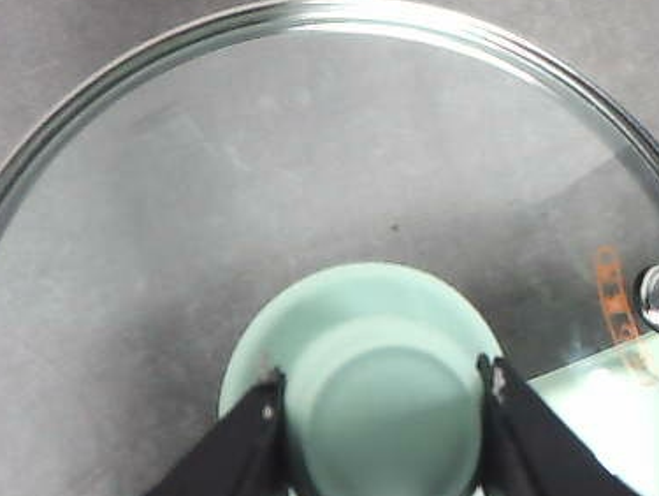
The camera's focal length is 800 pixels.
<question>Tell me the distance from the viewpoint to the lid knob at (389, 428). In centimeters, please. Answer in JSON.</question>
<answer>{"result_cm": 10.6}</answer>
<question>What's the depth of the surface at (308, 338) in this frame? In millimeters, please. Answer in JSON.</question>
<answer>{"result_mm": 114}</answer>
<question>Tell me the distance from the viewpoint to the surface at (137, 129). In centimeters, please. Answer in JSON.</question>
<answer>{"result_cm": 15.5}</answer>
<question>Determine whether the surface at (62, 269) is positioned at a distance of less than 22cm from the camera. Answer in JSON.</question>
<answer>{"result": false}</answer>
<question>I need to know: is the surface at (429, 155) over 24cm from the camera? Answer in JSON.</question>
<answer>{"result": true}</answer>
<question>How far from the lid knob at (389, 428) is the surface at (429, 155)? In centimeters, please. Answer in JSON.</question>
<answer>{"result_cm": 28.6}</answer>
